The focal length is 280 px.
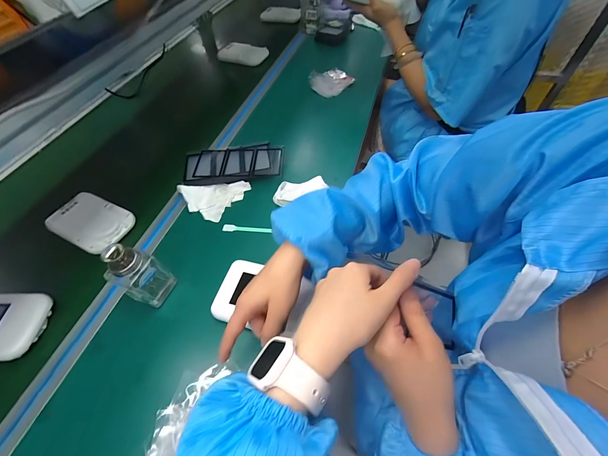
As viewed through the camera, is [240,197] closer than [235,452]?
No

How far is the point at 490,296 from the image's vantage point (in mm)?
261

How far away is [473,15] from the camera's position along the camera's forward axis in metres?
0.520

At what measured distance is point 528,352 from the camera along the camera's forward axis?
21.9 cm

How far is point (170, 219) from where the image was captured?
532mm

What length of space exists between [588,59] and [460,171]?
987 millimetres

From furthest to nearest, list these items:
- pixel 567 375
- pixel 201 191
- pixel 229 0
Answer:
pixel 229 0 > pixel 201 191 > pixel 567 375

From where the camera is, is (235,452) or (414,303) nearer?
(235,452)

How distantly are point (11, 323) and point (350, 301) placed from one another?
1.669 feet

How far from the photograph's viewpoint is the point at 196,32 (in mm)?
1119

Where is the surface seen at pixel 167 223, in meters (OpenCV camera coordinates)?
(-0.254, -0.008, 0.523)

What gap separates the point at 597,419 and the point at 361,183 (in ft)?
0.938

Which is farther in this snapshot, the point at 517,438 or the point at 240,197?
the point at 240,197

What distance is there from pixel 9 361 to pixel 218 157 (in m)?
0.473

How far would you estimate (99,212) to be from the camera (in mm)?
535

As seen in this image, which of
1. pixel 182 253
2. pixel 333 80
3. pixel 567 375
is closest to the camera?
pixel 567 375

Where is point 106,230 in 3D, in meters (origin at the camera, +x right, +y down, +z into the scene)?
(-0.358, 0.004, 0.510)

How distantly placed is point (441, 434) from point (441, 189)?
0.803ft

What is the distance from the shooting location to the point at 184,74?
1.177m

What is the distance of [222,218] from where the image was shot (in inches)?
21.10

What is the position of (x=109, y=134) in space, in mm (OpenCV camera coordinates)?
(-684, -328, 989)

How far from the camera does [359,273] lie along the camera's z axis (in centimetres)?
26.5

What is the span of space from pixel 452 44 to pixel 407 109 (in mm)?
254
